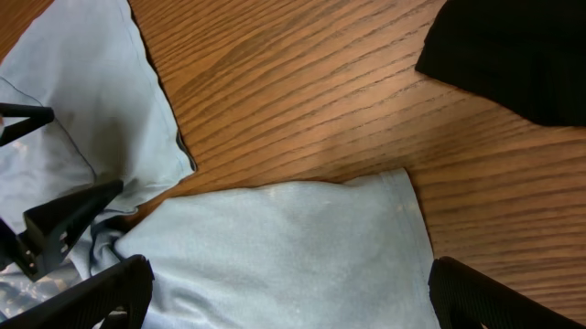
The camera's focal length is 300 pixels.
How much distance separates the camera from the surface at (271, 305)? Approximately 244 mm
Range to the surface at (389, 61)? Approximately 183 mm
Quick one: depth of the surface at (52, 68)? Approximately 292 mm
